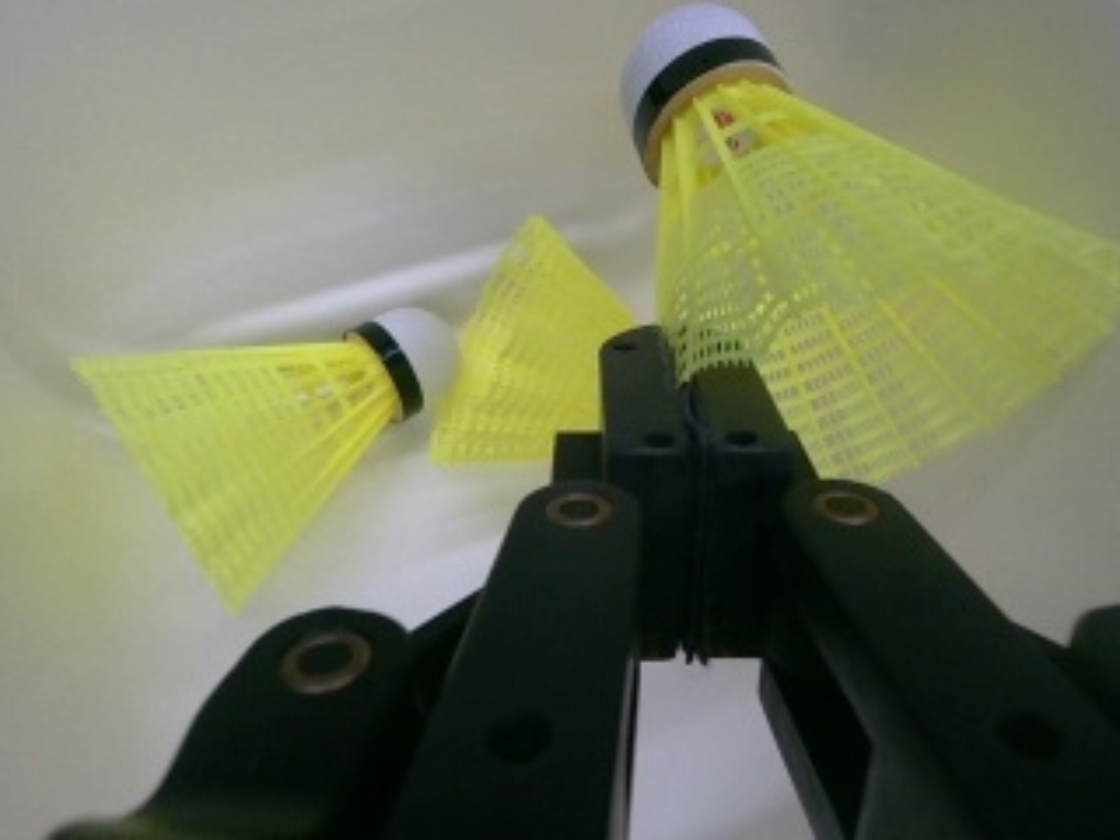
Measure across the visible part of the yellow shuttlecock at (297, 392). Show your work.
Real size ≈ 7.1 cm
Opposite edges: (154, 485), (421, 312)
Size in pixels = √((421 − 154)² + (485 − 312)²) = 318 px
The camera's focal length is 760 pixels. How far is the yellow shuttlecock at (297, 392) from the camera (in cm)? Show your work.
Depth = focal length × real size / size in pixels = 760 × 7.1 / 318 = 17.0 cm
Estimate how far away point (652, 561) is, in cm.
9.0
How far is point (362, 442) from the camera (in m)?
0.182
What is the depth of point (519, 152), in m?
0.210
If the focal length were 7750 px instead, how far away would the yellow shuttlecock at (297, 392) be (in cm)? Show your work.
Depth = focal length × real size / size in pixels = 7750 × 7.1 / 318 = 173.0 cm
